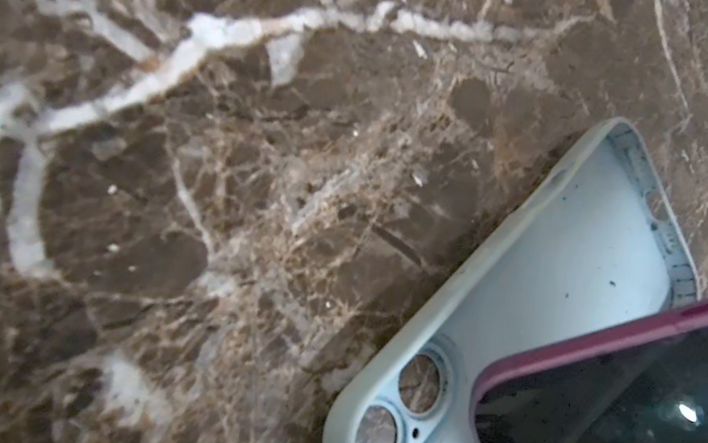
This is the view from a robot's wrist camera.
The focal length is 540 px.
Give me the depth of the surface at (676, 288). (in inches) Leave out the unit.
7.8
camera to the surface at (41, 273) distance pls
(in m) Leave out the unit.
0.094
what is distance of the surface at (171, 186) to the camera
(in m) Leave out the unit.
0.109
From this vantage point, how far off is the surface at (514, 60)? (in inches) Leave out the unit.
6.7
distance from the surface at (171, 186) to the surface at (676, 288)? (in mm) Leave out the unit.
183
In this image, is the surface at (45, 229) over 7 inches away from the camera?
No
